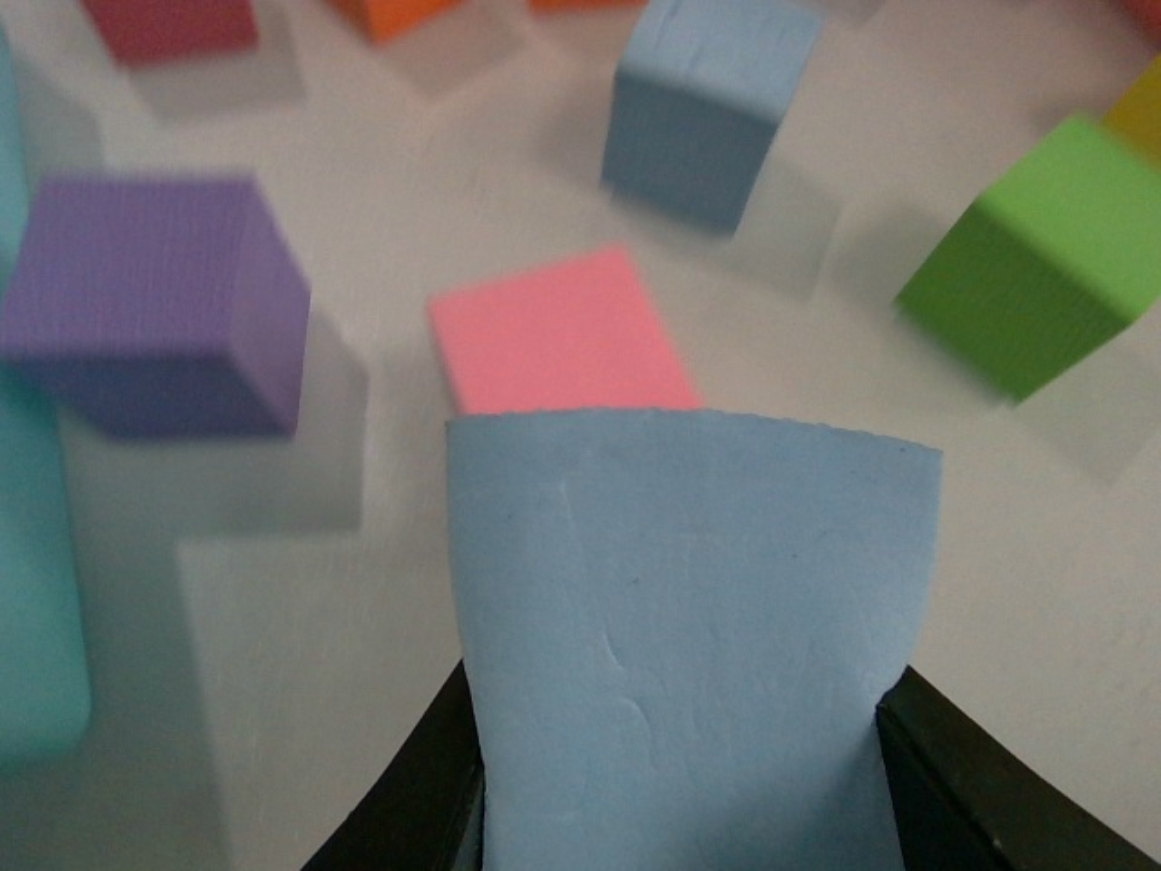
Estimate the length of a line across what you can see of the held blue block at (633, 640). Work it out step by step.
Actual size ≈ 4.9 cm
Edges: (461, 640), (915, 640)
Size in pixels = 915 − 461 = 454 px
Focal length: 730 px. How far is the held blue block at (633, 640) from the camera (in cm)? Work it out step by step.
Depth = focal length × actual size / size in pixels = 730 × 4.9 / 454 = 7.9 cm
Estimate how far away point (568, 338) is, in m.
0.193
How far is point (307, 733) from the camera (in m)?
0.211
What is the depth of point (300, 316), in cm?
24.8
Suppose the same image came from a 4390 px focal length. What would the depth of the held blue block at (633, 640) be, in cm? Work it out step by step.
Depth = focal length × actual size / size in pixels = 4390 × 4.9 / 454 = 47.4 cm
